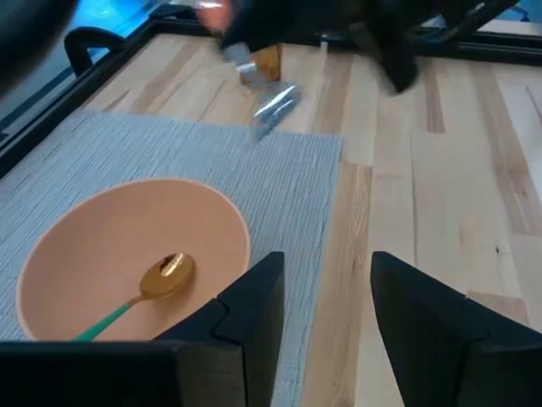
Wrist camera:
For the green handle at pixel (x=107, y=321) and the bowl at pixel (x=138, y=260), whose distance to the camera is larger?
bowl
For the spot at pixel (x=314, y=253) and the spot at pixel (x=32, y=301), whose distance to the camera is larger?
spot at pixel (x=314, y=253)
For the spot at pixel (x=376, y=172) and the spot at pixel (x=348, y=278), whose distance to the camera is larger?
spot at pixel (x=376, y=172)
